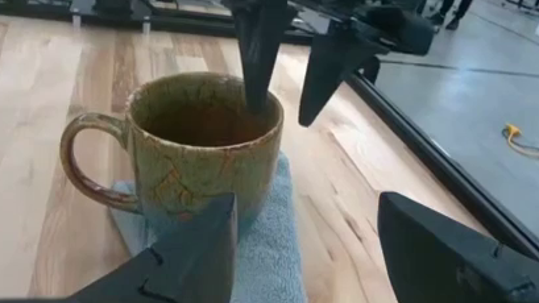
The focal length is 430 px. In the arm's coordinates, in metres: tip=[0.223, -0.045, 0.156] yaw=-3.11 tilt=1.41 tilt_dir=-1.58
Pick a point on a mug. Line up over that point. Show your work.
Mug: at (177, 123)
Spot straight below the gripper: below the picture
Gap right in the picture ≈ -0.056 m
Gap up in the picture ≈ 0.196 m
Picture right, in the arm's axes = (cos(yaw), sin(yaw)) = (cos(-3.11), sin(-3.11)) = (-1.000, -0.032)
Picture up, in the arm's axes = (-sin(yaw), cos(yaw)) = (0.032, -1.000)
Move = gap right × picture right + gap up × picture up = -0.056 × (-1.000, -0.032) + 0.196 × (0.032, -1.000) = (0.062, -0.194) m
Goal = tip + move = (0.223, -0.045) + (0.062, -0.194) = (0.285, -0.239) m
Distance to move = √(0.062² + (-0.194)²) = 0.204 m
Lined up before moving (within 0.02 m)? 0.204 ≥ 0.02, so no
